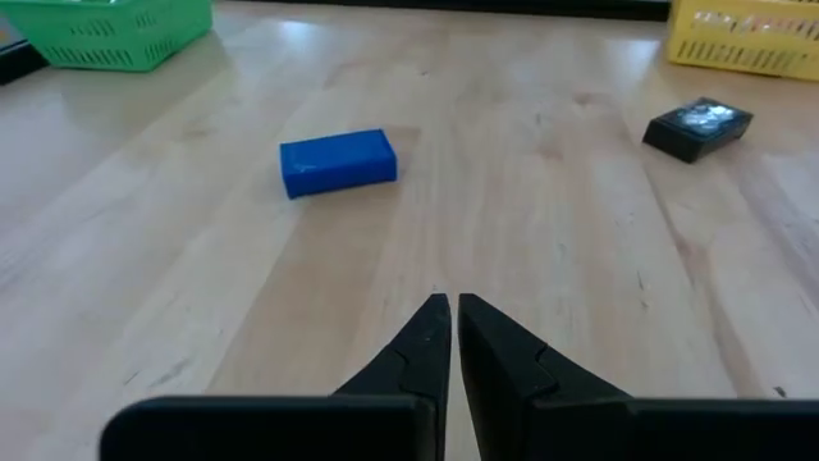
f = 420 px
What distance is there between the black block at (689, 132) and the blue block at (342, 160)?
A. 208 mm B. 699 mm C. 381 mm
A.
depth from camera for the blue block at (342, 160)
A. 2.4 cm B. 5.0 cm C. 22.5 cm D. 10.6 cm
C.
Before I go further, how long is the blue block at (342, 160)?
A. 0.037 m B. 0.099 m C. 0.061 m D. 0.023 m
C.
